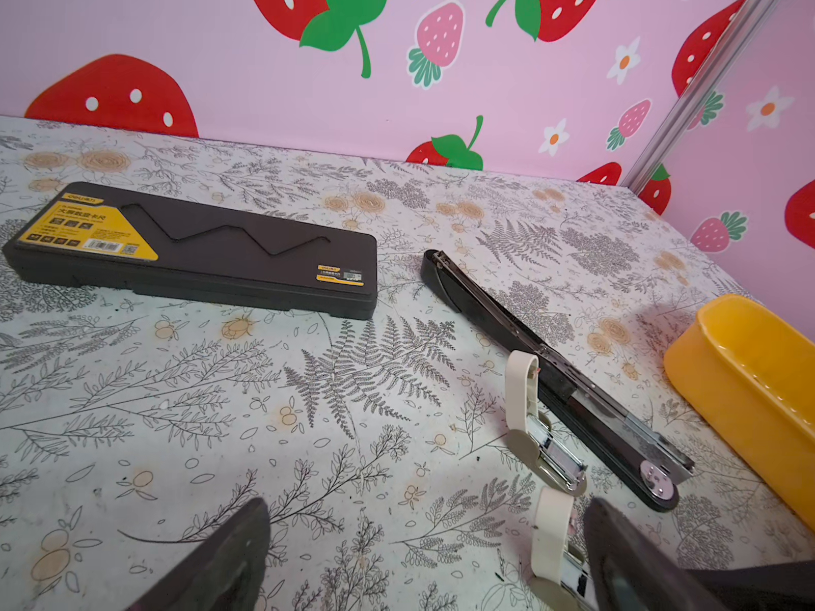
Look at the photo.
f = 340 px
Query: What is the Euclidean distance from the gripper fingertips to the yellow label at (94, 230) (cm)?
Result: 31.2
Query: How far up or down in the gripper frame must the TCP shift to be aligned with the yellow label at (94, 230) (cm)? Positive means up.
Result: 3.1
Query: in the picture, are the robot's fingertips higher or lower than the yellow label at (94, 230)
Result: lower
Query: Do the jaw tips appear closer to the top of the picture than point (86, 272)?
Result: no
